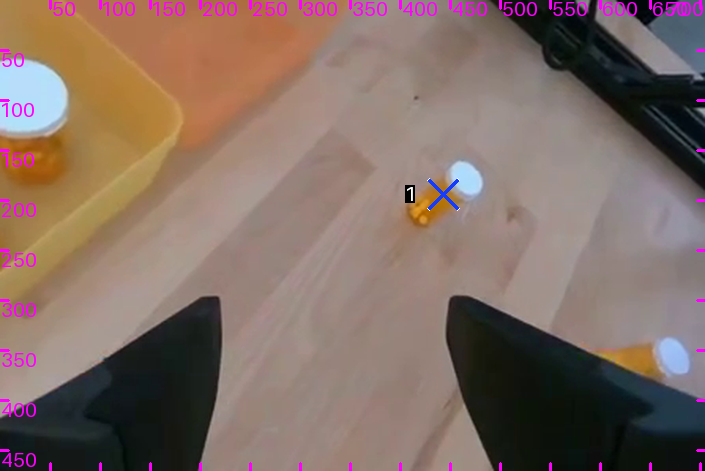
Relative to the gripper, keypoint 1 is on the right.
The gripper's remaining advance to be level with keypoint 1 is twenty-five centimetres.
